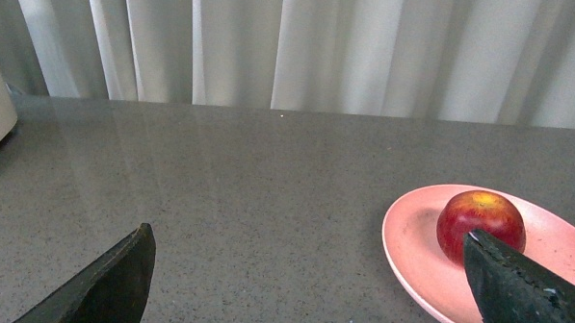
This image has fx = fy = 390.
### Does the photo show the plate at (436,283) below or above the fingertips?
Below.

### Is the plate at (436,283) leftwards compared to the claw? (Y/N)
N.

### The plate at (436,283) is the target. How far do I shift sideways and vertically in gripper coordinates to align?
Right by 0.157 meters, down by 0.228 meters.

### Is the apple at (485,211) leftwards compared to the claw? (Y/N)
N.

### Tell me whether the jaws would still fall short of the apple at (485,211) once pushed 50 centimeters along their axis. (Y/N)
N.

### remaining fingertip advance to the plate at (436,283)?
About 0.190 meters.

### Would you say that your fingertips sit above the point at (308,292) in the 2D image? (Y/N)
Y.

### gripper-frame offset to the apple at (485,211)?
Right by 0.200 meters, down by 0.158 meters, forward by 0.217 meters.

